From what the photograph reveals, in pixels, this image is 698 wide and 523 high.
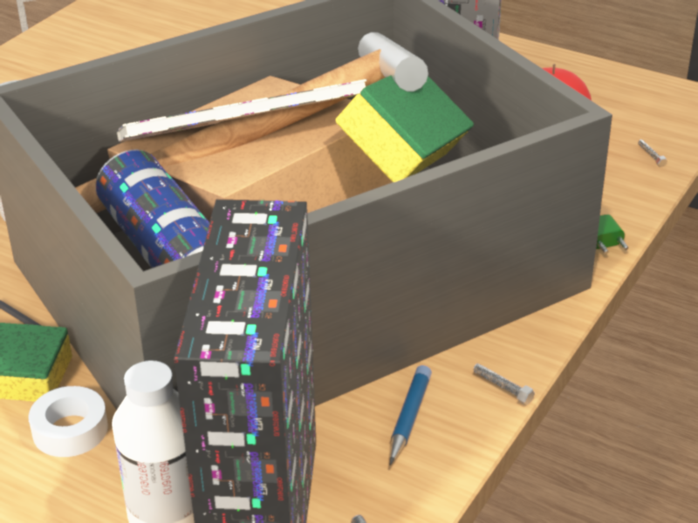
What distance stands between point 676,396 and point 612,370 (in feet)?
0.374

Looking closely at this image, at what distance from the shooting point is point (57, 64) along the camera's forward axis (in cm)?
144.1

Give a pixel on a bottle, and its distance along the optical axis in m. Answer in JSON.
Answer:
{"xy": [152, 447], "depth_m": 0.849}

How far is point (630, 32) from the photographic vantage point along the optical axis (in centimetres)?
319.9

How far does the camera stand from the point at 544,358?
41.12 inches

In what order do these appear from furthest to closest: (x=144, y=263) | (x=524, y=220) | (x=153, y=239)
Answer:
(x=144, y=263) > (x=524, y=220) > (x=153, y=239)

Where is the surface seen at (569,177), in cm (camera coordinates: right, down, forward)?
(17.1, -6.5, 102.4)

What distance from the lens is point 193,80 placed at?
1142 millimetres

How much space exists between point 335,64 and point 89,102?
0.790 feet

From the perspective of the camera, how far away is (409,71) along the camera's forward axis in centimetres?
101.2

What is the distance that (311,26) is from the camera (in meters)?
1.181

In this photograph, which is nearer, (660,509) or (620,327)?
(660,509)

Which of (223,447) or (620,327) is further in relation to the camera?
(620,327)

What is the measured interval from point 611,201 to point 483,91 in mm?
176

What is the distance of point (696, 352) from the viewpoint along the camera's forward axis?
88.97 inches

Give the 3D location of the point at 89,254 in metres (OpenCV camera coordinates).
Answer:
(-0.181, -0.005, 0.919)

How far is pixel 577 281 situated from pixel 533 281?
2.03 inches

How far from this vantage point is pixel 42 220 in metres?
1.009
